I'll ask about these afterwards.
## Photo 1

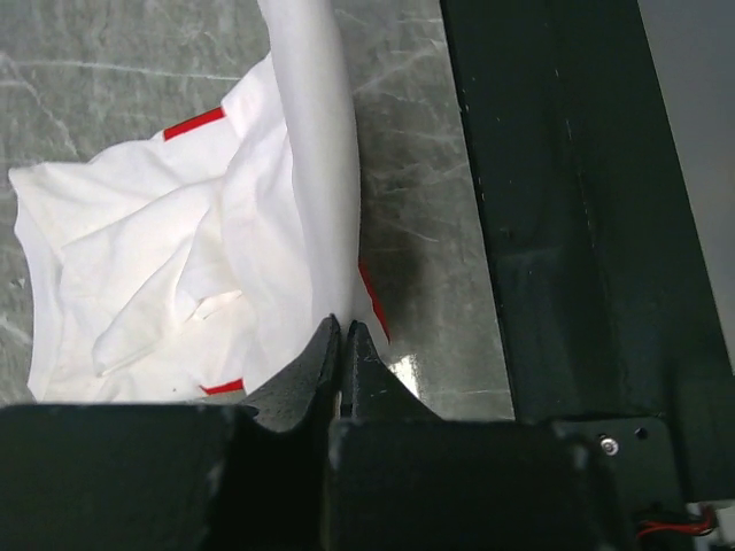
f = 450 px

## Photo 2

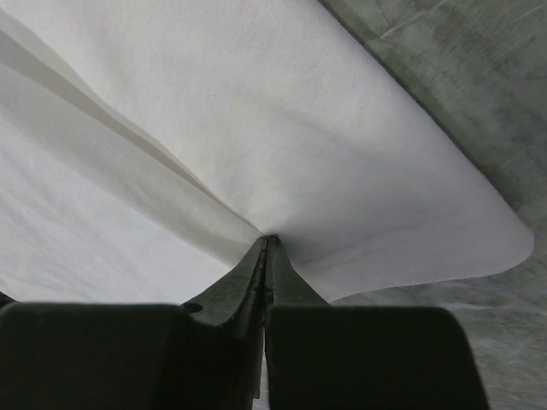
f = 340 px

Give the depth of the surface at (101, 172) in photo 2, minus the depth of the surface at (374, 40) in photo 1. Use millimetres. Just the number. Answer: -176
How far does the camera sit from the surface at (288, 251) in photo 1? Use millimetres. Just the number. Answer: 288
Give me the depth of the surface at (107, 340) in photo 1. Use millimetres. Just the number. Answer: 346
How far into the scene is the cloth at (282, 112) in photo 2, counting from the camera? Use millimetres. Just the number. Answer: 107
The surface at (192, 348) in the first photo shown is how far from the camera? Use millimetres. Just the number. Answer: 353
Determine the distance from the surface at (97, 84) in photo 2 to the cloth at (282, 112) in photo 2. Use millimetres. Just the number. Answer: 72
